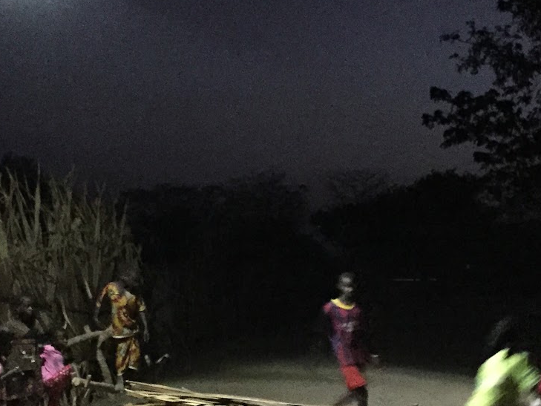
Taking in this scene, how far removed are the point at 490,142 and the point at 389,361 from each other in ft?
25.2

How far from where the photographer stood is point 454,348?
21743mm

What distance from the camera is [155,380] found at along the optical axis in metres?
15.8

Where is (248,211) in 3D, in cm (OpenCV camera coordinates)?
(-90, 37, 4035)

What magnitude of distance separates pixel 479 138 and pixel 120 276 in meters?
13.7

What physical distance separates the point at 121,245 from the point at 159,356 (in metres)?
3.79

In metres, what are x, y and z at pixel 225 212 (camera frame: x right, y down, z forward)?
(-1.77, 0.41, 38.27)

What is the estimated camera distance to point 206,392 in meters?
14.1

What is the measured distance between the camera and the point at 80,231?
13.4 m

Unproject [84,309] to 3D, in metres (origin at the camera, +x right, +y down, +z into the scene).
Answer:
(-2.53, 1.45, 12.97)

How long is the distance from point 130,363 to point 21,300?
3322mm

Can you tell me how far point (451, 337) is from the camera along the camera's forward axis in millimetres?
24584

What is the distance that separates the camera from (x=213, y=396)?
31.9ft

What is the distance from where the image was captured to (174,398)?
964 centimetres

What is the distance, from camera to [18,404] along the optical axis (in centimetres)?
969

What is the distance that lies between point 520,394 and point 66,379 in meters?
5.90

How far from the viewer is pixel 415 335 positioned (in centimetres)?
2554

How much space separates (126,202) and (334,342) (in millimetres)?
8335
